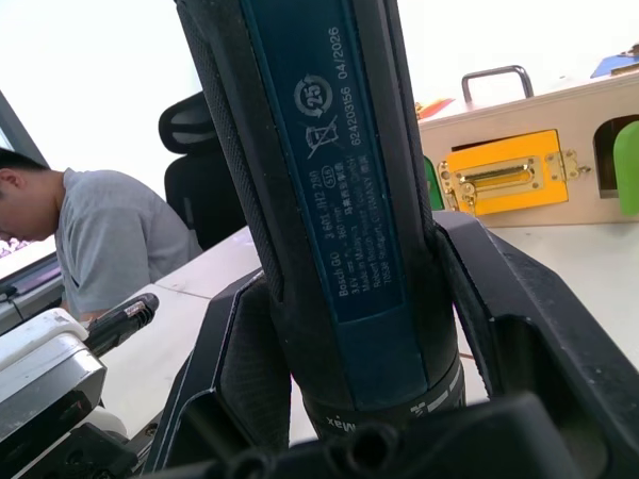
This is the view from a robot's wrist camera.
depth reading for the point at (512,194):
38.3 centimetres.
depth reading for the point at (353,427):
7.9 centimetres.
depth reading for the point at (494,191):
38.9 centimetres.
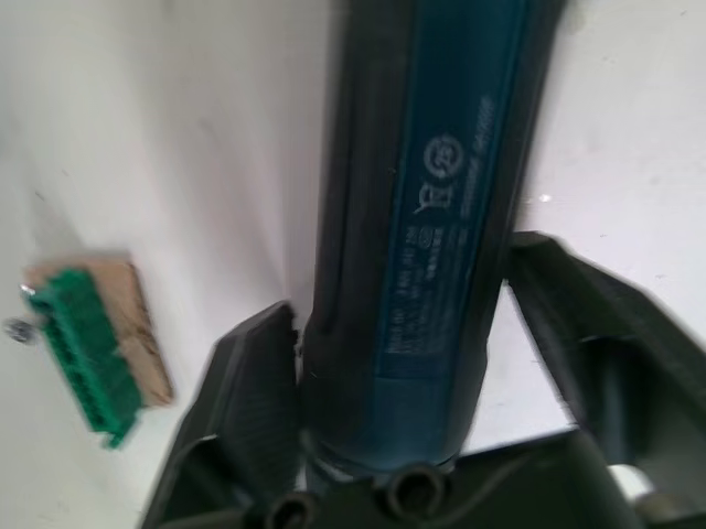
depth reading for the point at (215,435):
6.4 centimetres.
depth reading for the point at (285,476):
7.8 centimetres.
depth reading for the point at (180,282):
10.6 centimetres.
